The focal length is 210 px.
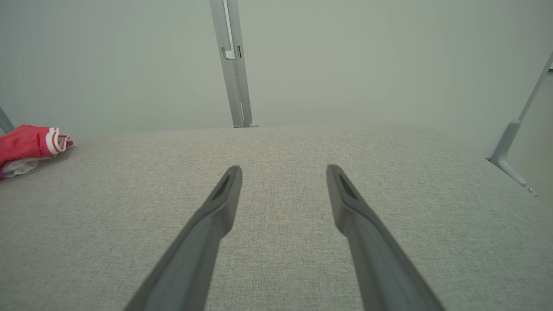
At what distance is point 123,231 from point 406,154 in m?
0.396

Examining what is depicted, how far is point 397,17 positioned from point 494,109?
50.3cm

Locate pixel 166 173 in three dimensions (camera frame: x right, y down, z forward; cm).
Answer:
(-16.0, 2.8, 31.1)

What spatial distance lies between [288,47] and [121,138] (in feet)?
1.613

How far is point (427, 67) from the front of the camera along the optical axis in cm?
64.0

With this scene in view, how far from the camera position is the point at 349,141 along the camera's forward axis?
37.2 centimetres

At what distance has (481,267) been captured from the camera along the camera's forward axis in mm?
182

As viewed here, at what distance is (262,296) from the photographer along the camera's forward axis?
0.172 metres

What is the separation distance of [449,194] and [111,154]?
1.713 ft

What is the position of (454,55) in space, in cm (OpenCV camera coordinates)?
(54.1, -30.1, 62.2)

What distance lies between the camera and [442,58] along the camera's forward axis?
2.056ft

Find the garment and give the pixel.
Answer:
[30,142]

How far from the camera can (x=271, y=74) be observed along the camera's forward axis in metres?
0.667

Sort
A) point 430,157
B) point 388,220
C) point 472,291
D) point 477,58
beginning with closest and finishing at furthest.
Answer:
point 472,291
point 388,220
point 430,157
point 477,58

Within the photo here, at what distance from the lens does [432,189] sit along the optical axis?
0.265 meters

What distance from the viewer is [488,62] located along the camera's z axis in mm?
629

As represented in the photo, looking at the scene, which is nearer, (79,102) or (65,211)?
(65,211)

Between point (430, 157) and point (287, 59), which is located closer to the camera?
point (430, 157)
